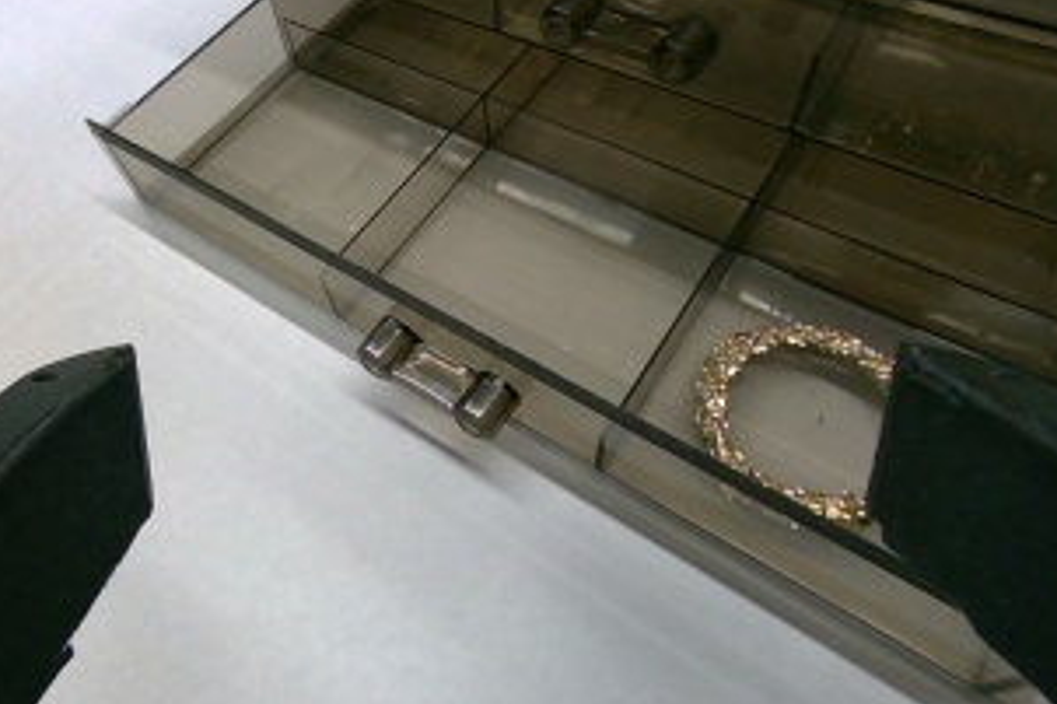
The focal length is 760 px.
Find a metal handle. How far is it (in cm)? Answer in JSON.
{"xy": [470, 394], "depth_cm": 14.9}
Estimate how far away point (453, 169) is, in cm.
20.9
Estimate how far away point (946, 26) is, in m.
0.121
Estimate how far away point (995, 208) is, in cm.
13.8
